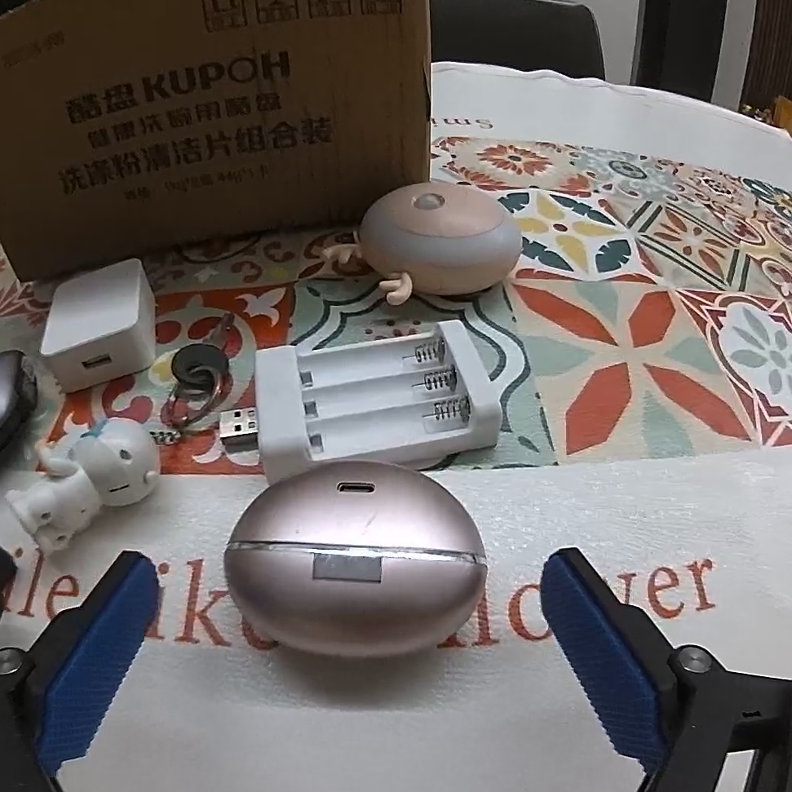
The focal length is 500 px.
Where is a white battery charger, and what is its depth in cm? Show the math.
Location: (405, 400)
Edge pixels: (220, 426), (494, 384)
Size in the image = √((494 - 220)² + (426 - 384)²) = 277 px
Actual size ≈ 9.0 cm
Distance = focal length × actual size / size in the image = 500 × 9.0 / 277 = 16.2 cm
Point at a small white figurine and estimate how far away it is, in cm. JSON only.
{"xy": [102, 466], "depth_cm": 13.3}
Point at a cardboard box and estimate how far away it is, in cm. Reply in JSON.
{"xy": [247, 83], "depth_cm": 17.6}
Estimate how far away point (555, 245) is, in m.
0.23
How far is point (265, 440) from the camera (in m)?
0.14
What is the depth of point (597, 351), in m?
0.18
